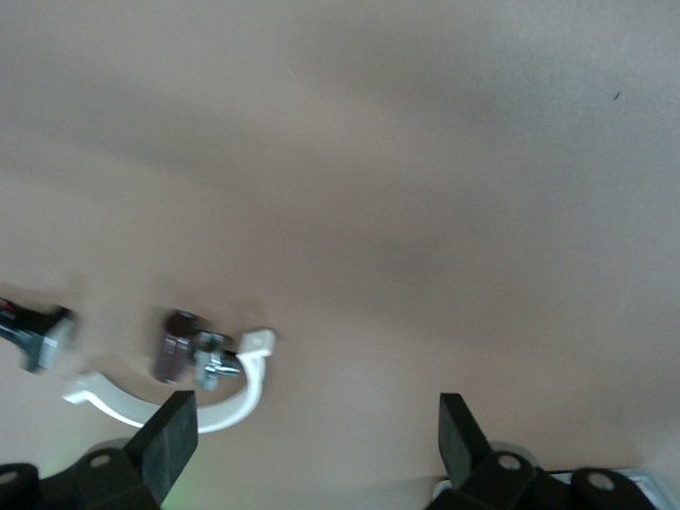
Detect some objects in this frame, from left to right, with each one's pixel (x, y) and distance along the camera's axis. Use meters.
black plastic part: [29, 329], 0.323 m
white curved plastic part: [96, 388], 0.375 m
dark purple cylinder: [180, 328], 0.333 m
silver metal fitting: [213, 362], 0.357 m

